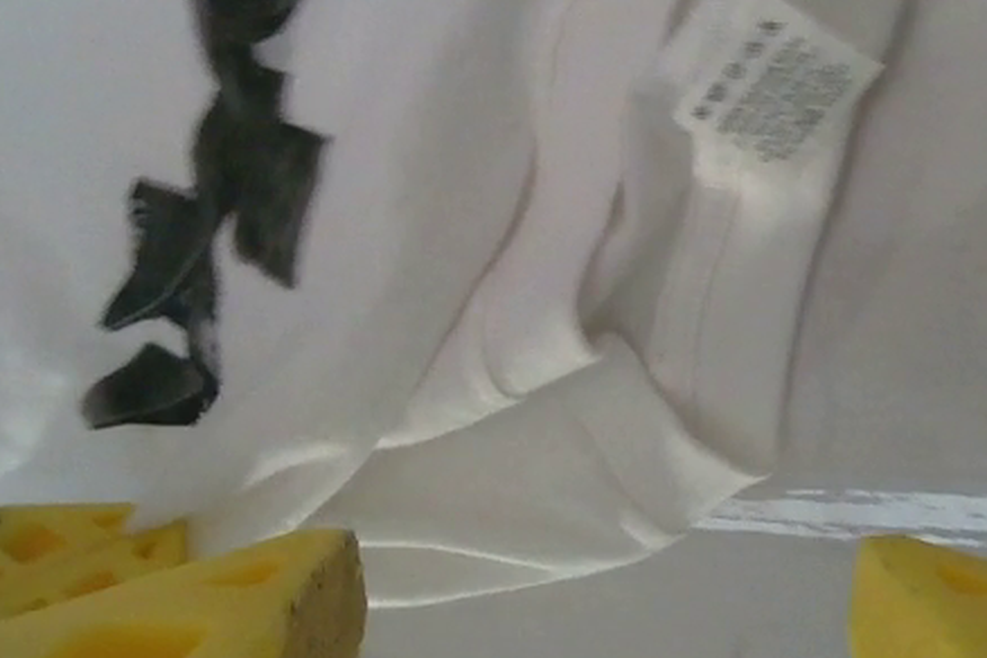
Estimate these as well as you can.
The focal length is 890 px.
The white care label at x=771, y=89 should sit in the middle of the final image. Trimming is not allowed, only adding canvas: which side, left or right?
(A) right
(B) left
(A) right
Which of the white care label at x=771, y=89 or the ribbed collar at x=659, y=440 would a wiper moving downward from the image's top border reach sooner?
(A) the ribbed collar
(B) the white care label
(B) the white care label
